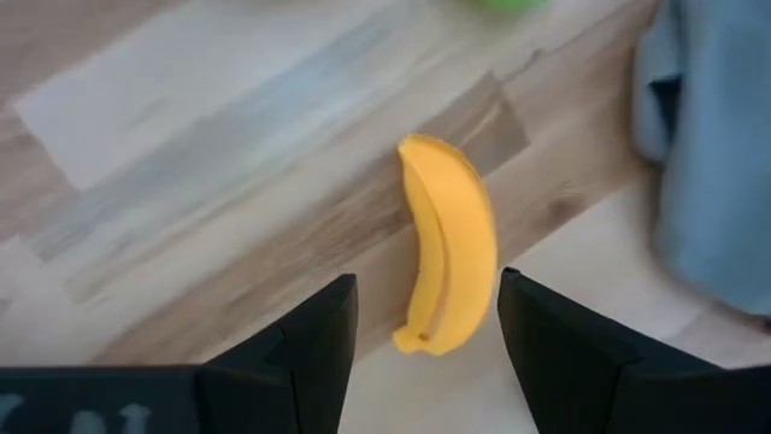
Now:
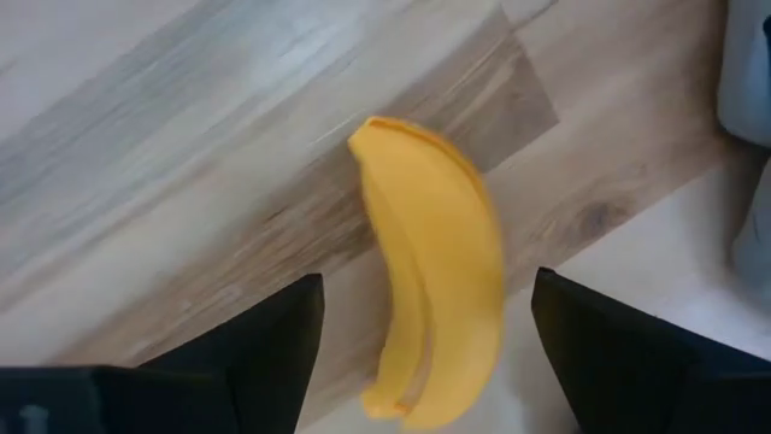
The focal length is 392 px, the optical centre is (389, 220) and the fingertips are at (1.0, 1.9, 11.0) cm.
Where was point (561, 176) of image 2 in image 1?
[534, 181]
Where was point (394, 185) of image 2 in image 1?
[431, 183]
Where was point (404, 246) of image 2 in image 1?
[435, 227]
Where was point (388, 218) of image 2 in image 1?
[426, 205]
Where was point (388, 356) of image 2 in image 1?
[414, 305]
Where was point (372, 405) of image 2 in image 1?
[402, 341]
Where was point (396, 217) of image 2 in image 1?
[433, 205]
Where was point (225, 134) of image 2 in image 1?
[309, 145]
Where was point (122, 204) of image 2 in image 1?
[231, 192]
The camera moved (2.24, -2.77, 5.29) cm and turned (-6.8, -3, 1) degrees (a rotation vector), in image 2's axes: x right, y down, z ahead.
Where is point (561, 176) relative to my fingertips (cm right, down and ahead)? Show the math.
In image 1: (534, 181)
Lens distortion: small
Without the rotation = (534, 181) rotated by (6.8, 3, -1) degrees = (560, 129)
Parallax in y = 129 - 176 = -47 px
Pixels from centre = 129 - 220 = -91 px
Depth = (focal length * move down - pixels from centre * move ahead) / parallax = (392 * (-2.77) - (-91) * 5.29) / (-47) = (-1085.84 - (-481.39)) / (-47) = -604.45 / (-47) = 12.9 cm
Right of the camera = (x - centre x) * depth / focal length = (561 - 389) * 12.9 / 392 = 5.7 cm
Down from the camera = (y - centre y) * depth / focal length = (176 - 220) * 12.9 / 392 = -1.4 cm
From the fingertips = (right, down, depth) - fingertips = (5.7, -1.4, 12.9) - (1.0, 1.9, 11.0) = (4.7, -3.3, 1.9) cm
Between the fingers? no
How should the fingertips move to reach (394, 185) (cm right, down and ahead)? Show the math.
In image 1: (431, 183)
Lens distortion: small
Without the rotation = (431, 183) rotated by (6.8, 3, -1) degrees = (452, 134)
Parallax in x = 452 - 394 = 58 px
Pixels from centre = 452 - 389 = 63 px
Depth = (focal length * move right - pixels from centre * move ahead) / parallax = (392 * 2.24 - 63 * 5.29) / 58 = (878.08 - 333.27) / 58 = 544.81 / 58 = 9.4 cm
Right of the camera = (x - centre x) * depth / focal length = (394 - 389) * 9.4 / 392 = 0.1 cm
Down from the camera = (y - centre y) * depth / focal length = (185 - 220) * 9.4 / 392 = -0.8 cm
From the fingertips = (right, down, depth) - fingertips = (0.1, -0.8, 9.4) - (1.0, 1.9, 11.0) = (-0.9, -2.7, -1.6) cm
Between the fingers? no
